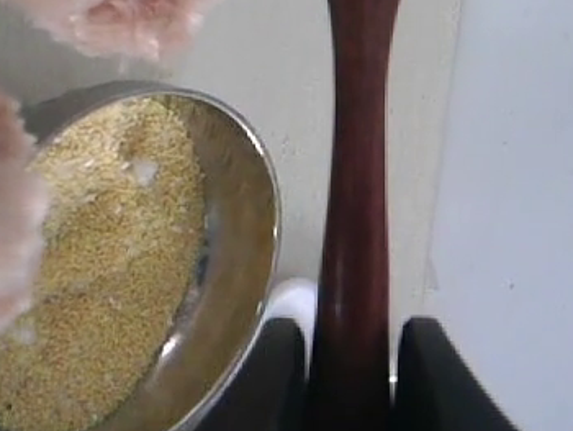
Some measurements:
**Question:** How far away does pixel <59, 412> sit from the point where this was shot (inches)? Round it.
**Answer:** 12 inches

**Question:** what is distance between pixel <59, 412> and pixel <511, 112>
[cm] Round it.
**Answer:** 35 centimeters

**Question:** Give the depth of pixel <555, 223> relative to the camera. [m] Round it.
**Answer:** 0.52 meters

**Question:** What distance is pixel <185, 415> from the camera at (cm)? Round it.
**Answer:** 33 centimeters

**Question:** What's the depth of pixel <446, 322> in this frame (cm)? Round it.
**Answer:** 59 centimeters

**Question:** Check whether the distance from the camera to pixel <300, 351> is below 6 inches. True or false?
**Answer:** true

